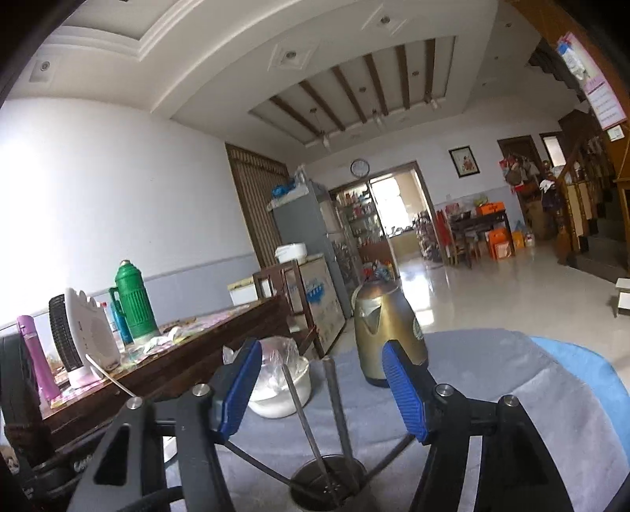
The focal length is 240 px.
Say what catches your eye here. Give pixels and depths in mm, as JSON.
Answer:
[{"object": "round metal utensil holder", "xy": [327, 479], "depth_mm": 190}, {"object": "brass-coloured kettle", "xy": [388, 331], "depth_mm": 443}]

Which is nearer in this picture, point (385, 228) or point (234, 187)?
point (234, 187)

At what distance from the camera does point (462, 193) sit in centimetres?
359.1

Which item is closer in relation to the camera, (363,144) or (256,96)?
(256,96)

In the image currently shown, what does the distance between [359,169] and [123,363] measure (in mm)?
4520

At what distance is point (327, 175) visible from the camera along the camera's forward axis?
14.422 ft

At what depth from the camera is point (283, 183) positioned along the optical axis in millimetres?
3625

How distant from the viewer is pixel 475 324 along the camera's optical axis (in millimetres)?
1634

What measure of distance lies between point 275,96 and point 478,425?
2.980 meters

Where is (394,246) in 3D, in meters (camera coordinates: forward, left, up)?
(4.615, -1.491, 0.630)

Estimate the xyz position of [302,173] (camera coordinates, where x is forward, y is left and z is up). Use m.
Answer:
(2.868, 0.202, 1.325)

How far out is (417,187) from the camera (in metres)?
4.070

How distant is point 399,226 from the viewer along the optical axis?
4.451 m

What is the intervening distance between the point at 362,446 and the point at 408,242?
4.637 meters

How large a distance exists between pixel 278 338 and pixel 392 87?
3501 millimetres

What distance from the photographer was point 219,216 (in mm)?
2180

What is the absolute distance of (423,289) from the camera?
3043 millimetres

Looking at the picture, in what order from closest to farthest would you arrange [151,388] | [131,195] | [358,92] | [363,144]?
[151,388]
[131,195]
[358,92]
[363,144]
